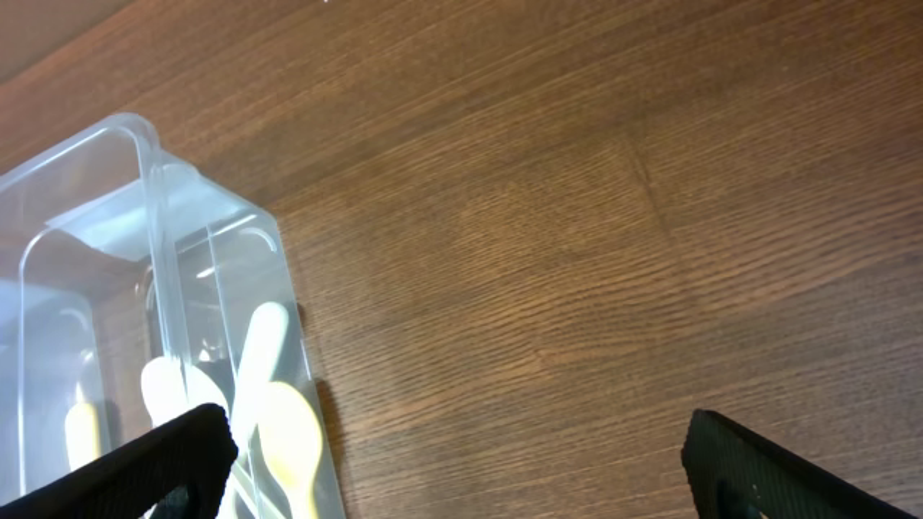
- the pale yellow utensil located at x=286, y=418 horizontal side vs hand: Left
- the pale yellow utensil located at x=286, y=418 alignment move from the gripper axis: 3.4 in to the left, 4.0 in down
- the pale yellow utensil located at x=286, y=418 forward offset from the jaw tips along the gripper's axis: 4.3 in
